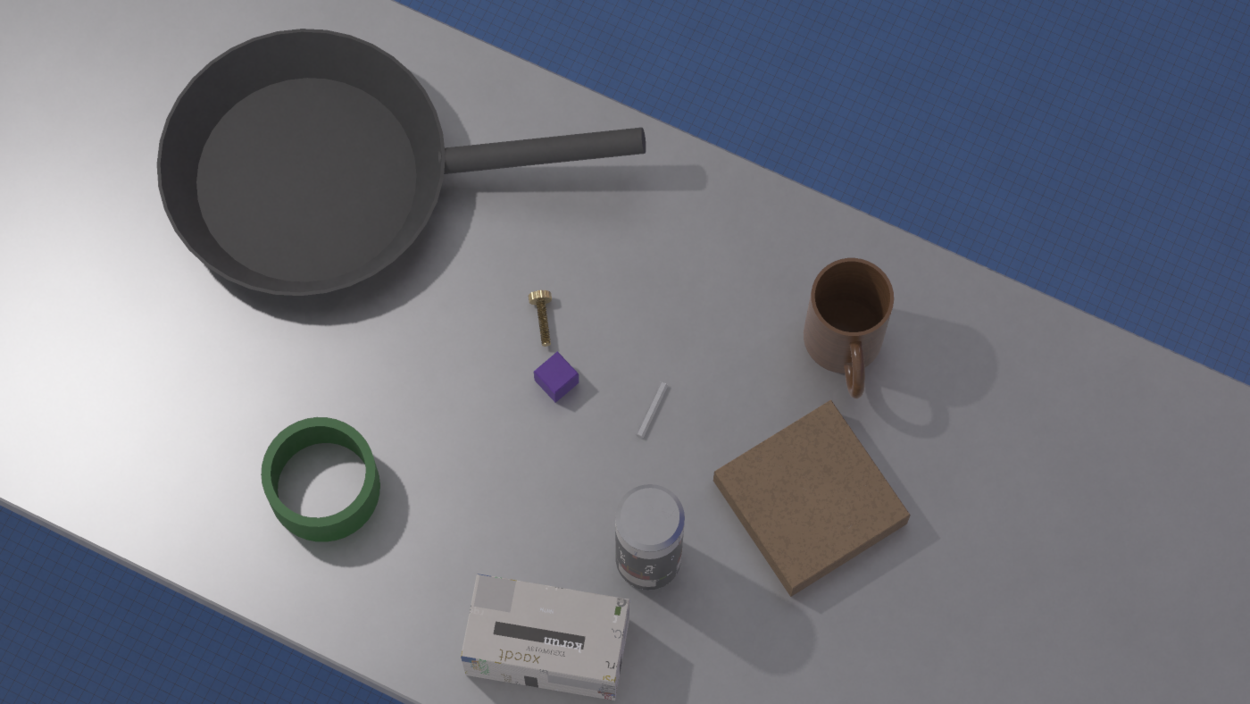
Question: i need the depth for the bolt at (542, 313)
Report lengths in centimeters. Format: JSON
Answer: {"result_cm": 223}

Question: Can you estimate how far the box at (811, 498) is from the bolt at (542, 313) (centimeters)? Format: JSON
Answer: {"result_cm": 27}

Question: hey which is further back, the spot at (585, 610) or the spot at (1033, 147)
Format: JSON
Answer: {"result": "spot at (1033, 147)"}

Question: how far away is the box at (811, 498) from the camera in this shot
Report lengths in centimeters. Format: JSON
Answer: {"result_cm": 216}

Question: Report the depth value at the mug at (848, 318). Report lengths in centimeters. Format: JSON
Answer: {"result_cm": 224}

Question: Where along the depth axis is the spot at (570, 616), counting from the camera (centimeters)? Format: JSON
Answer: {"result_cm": 209}

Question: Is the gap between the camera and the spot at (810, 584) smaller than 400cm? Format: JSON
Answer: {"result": true}

